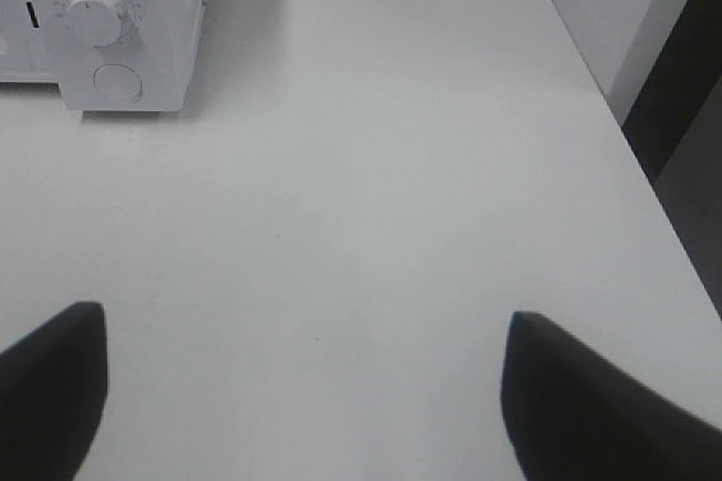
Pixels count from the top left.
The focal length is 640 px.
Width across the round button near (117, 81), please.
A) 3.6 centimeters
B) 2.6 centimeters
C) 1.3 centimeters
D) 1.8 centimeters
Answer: A
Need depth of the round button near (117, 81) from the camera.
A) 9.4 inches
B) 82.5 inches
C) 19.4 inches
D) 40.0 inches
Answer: C
